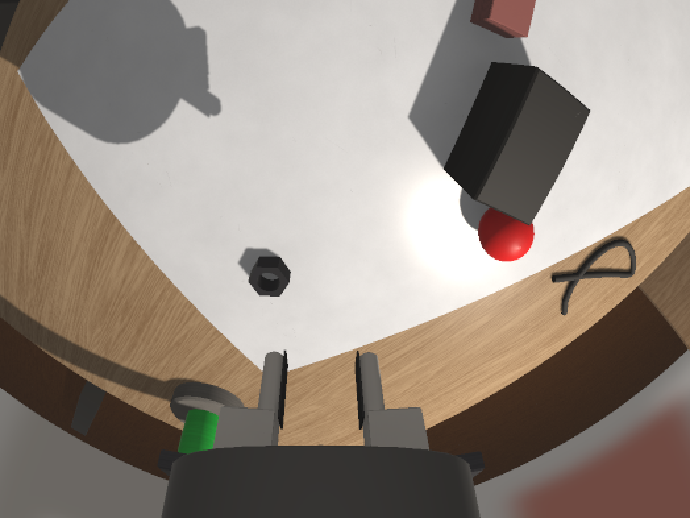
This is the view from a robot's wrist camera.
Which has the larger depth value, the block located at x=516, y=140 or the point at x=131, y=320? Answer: The point at x=131, y=320
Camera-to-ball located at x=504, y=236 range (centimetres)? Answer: 18.4 centimetres
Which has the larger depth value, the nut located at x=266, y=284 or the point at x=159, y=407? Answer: The point at x=159, y=407
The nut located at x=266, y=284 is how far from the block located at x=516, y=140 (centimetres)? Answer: 18.7 centimetres
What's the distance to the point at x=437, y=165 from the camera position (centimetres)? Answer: 19.3 centimetres
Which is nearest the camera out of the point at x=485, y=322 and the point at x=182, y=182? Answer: The point at x=182, y=182
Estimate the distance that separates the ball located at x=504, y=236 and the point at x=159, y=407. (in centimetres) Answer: 44.0 centimetres
